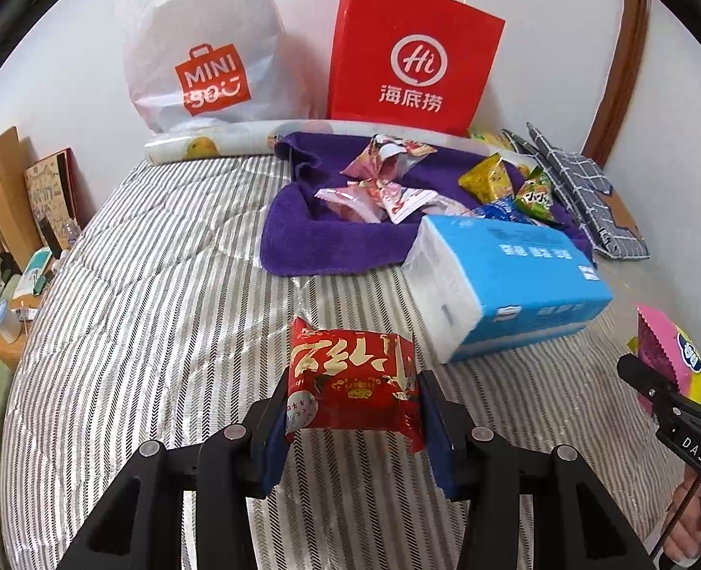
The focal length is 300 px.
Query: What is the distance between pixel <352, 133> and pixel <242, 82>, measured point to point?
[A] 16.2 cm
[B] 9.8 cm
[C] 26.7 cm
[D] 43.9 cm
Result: A
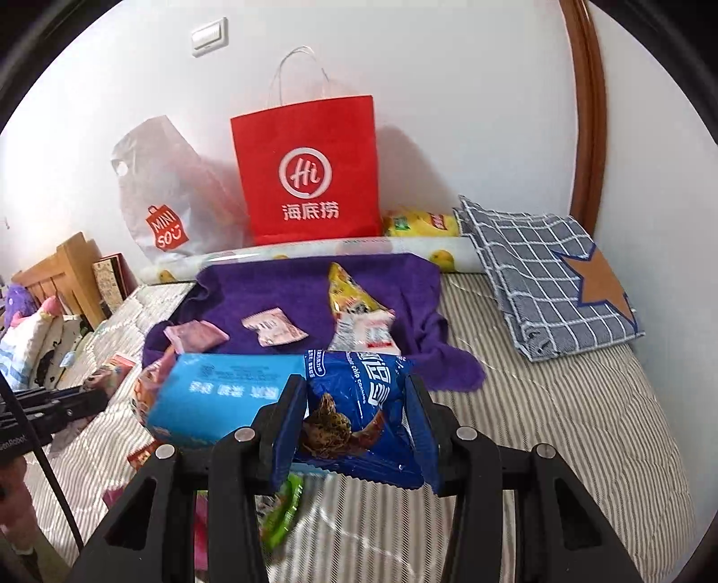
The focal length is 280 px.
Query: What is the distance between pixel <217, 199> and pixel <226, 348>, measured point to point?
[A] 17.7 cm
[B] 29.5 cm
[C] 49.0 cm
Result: B
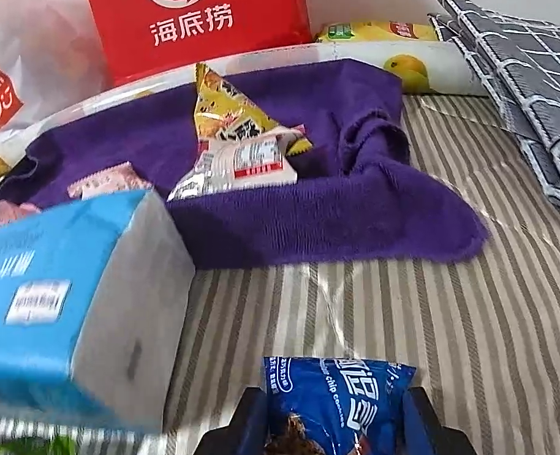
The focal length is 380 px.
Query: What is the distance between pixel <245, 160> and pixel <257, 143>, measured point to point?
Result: 1.2 cm
